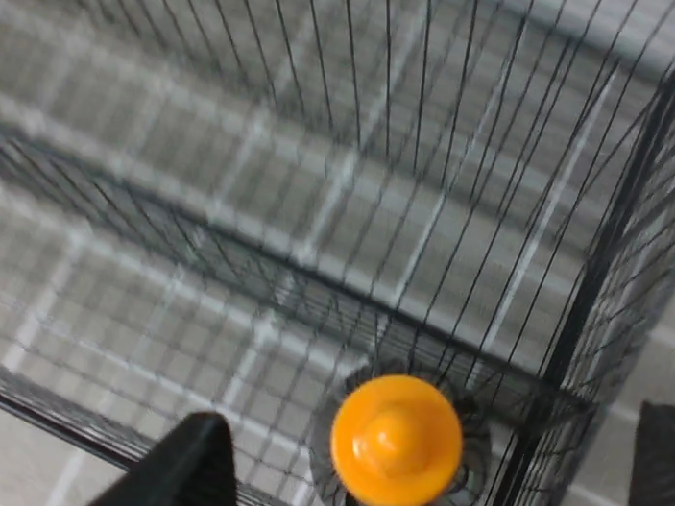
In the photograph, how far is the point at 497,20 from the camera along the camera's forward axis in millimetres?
430

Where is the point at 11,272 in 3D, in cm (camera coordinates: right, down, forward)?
(-15.3, 0.9, 42.0)

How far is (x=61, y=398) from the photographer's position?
0.409m

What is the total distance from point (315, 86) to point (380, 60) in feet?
0.115

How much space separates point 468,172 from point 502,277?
54mm

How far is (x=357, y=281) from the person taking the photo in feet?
1.359

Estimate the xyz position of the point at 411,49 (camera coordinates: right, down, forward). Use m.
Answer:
(0.037, -0.101, 0.430)

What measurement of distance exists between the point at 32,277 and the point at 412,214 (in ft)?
0.597

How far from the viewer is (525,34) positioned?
42.9 cm

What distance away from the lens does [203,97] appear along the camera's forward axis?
0.429 m

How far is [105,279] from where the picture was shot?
418 millimetres

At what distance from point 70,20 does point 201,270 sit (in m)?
0.142

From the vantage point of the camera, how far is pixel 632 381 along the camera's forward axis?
404 millimetres

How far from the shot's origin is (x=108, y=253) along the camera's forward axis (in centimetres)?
42.0

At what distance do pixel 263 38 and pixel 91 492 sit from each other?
22.8 cm

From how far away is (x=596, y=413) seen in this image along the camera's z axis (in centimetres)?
25.6

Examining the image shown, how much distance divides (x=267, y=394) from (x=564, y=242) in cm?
15.9

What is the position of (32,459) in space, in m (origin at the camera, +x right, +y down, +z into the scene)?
(-0.138, 0.093, 0.405)
